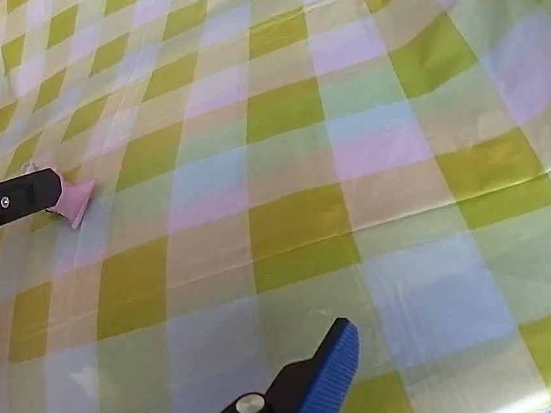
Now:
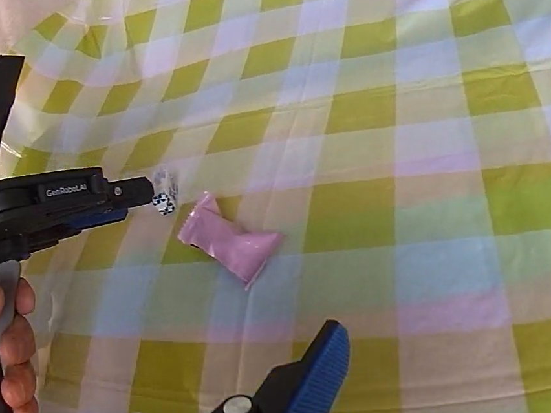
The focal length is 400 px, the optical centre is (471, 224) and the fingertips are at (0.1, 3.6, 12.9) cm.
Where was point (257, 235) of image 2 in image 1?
[82, 186]
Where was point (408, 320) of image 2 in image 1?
[175, 221]
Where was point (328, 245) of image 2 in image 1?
[131, 182]
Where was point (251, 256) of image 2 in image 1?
[78, 202]
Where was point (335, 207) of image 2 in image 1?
[140, 153]
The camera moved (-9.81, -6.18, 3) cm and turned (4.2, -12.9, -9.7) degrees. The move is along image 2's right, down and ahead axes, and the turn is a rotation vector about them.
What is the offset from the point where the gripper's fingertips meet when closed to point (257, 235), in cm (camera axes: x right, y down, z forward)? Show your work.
In image 1: (82, 186)
Lens distortion: too large to triangulate
Estimated depth ~ 21.8 cm
Right of the camera ~ -13.0 cm
Down from the camera ~ 0.7 cm
Offset = (right, down, depth) - fingertips = (-13.0, 0.7, 21.8) - (0.1, 3.6, 12.9) = (-13.1, -2.9, 8.9) cm
Between the fingers? no
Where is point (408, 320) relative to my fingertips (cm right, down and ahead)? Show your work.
In image 1: (175, 221)
Lens distortion: too large to triangulate
Estimated depth ~ 20.0 cm
Right of the camera ~ -3.2 cm
Down from the camera ~ 5.0 cm
Offset = (right, down, depth) - fingertips = (-3.2, 5.0, 20.0) - (0.1, 3.6, 12.9) = (-3.3, 1.4, 7.1) cm
Between the fingers? no
